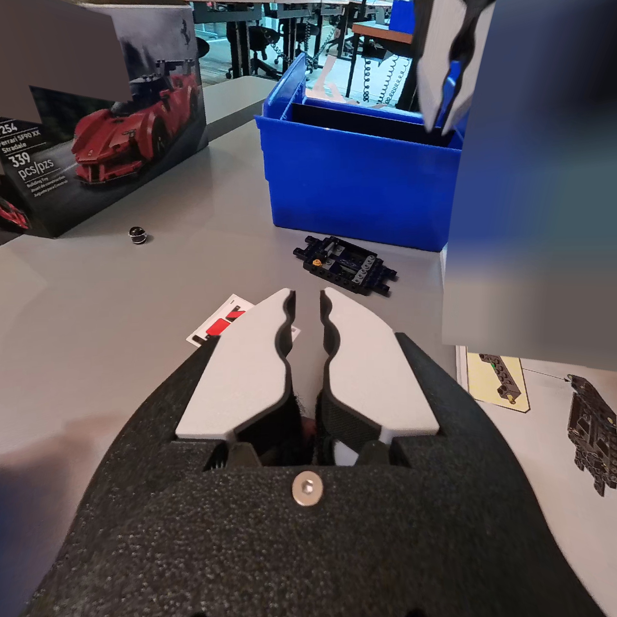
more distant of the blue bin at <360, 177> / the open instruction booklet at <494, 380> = blue bin
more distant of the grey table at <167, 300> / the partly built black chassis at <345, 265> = partly built black chassis
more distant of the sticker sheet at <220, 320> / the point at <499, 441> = sticker sheet at <220, 320>
